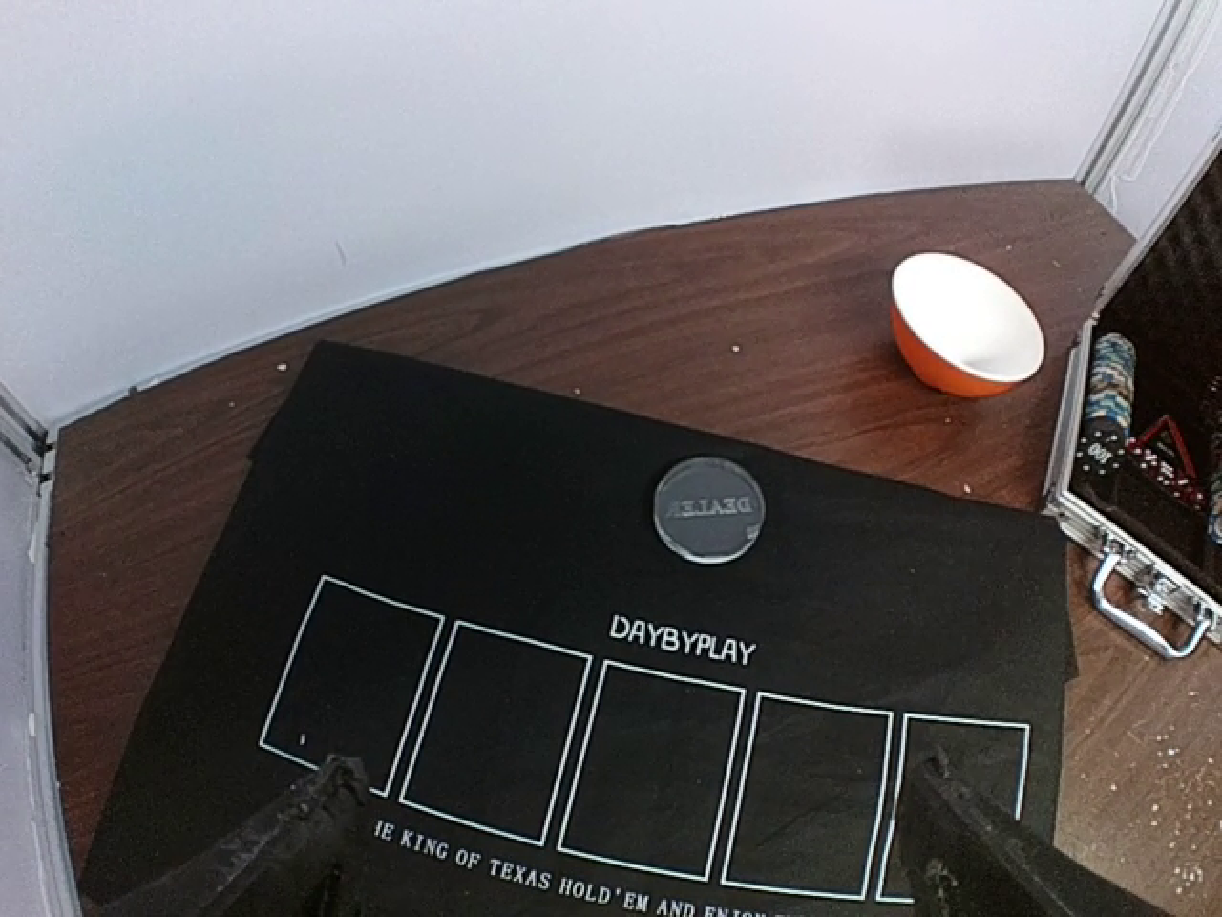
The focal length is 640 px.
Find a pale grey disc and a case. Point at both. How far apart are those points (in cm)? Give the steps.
Pale grey disc: at (707, 501), depth ≈ 34.5 cm
Case: at (1127, 491), depth ≈ 37.3 cm
Gap across the image ≈ 32.1 cm
Depth gap = 37.3 - 34.5 = 2.8 cm
Total distance = sqrt(gap across the image^2 + depth gap^2) = sqrt(32.1^2 + 2.8^2) = 32.2 cm
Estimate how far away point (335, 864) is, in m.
0.080
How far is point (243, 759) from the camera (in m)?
0.260
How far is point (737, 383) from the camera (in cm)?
40.4
